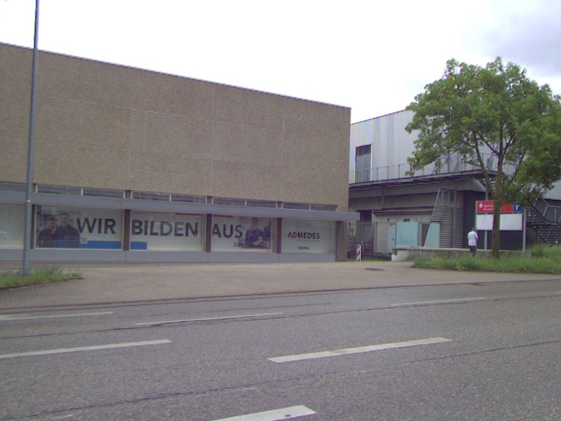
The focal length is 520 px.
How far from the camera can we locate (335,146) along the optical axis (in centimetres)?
3587

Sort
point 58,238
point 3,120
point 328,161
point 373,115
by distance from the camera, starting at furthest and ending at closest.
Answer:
point 373,115, point 328,161, point 58,238, point 3,120

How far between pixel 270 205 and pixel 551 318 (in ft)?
74.3

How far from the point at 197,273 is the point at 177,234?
14.9 m

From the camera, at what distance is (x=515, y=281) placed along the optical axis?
16395 mm

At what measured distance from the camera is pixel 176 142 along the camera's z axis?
29861mm

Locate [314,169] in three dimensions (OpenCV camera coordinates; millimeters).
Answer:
(2226, -2581, 34875)

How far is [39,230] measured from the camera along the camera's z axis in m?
26.5

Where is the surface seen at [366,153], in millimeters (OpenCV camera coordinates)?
(8060, -5148, 49809)

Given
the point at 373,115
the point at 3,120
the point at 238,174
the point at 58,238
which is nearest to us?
the point at 3,120

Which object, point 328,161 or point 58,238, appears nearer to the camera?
point 58,238

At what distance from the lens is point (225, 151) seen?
31484mm

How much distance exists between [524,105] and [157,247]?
63.5 feet

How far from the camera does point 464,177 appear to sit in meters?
38.7

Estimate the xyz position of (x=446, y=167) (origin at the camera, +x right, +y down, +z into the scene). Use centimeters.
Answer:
(1159, -285, 3721)

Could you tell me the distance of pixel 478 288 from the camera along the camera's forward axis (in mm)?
14291

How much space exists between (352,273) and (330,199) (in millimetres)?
18077

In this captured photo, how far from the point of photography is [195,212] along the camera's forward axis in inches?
1230

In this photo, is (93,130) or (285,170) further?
(285,170)

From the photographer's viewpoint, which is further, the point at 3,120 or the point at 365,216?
the point at 365,216

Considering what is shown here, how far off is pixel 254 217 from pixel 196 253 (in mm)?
4859

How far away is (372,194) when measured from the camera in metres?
47.3

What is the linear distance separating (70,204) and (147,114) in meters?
6.30
